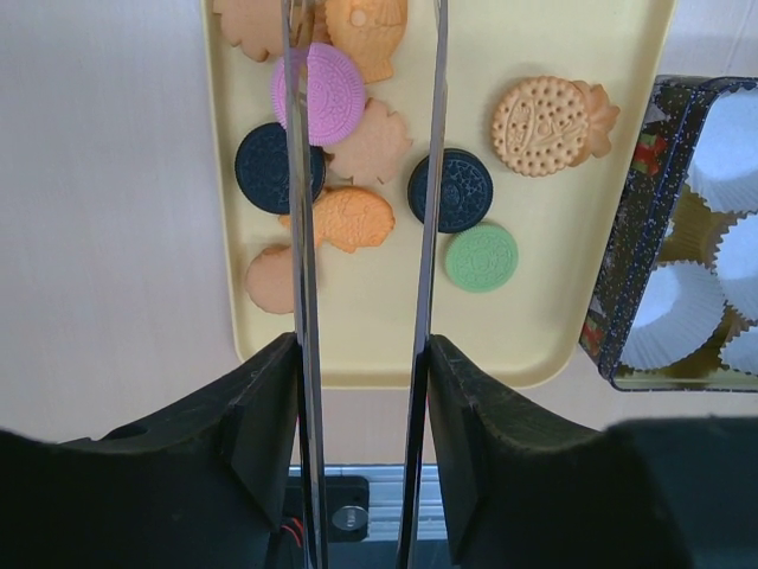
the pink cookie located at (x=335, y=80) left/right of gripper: left
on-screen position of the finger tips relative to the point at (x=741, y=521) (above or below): above
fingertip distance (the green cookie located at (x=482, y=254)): 147mm
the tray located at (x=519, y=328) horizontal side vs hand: right
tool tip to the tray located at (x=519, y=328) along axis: 93mm
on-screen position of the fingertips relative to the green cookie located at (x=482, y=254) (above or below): below
